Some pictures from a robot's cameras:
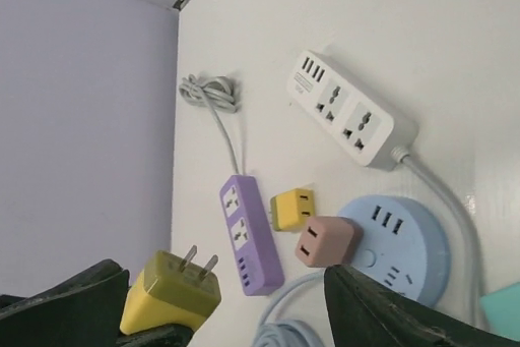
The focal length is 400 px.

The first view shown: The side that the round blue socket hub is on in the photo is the right.
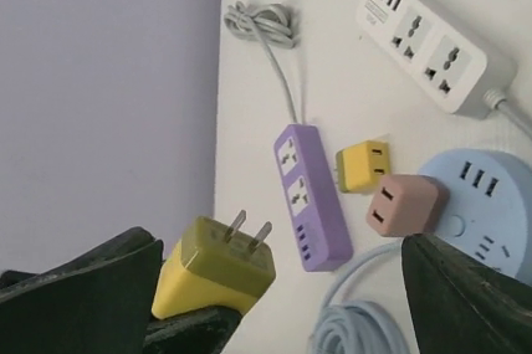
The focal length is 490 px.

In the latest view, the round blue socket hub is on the right.
